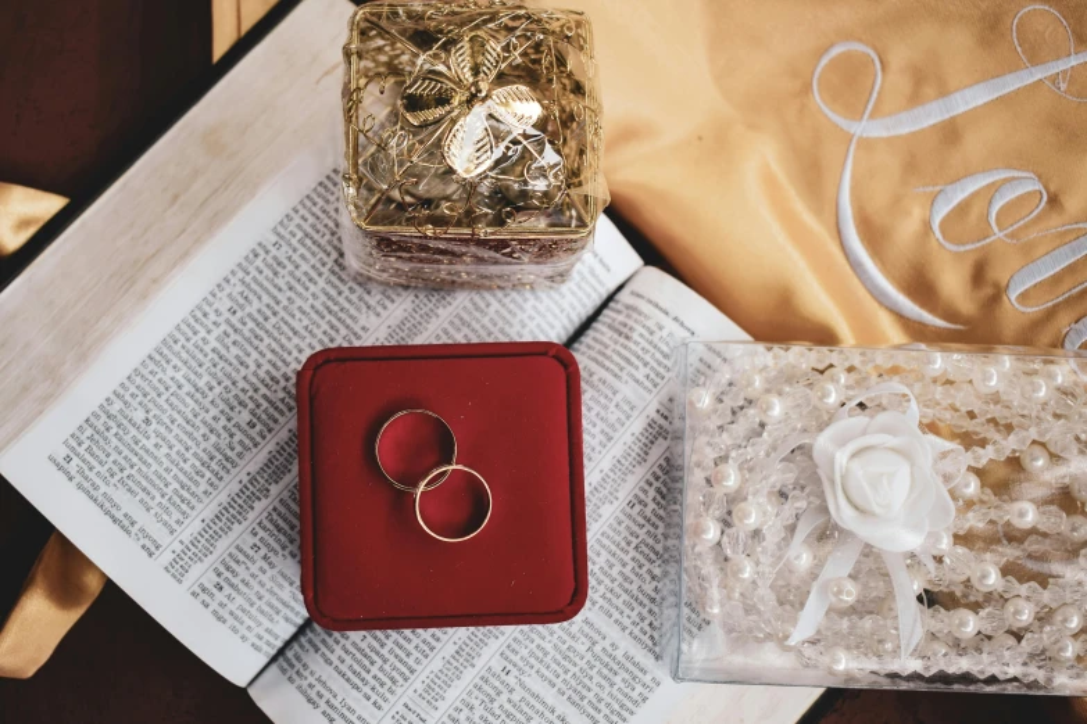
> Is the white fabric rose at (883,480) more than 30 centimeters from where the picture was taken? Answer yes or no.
No
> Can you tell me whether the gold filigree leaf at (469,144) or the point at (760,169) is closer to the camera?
The gold filigree leaf at (469,144)
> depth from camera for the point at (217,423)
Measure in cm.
29.2 centimeters
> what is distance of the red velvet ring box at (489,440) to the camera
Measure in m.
0.258 meters
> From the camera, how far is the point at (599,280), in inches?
11.8 inches
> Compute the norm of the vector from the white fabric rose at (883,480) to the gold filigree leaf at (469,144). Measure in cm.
12.8 centimeters
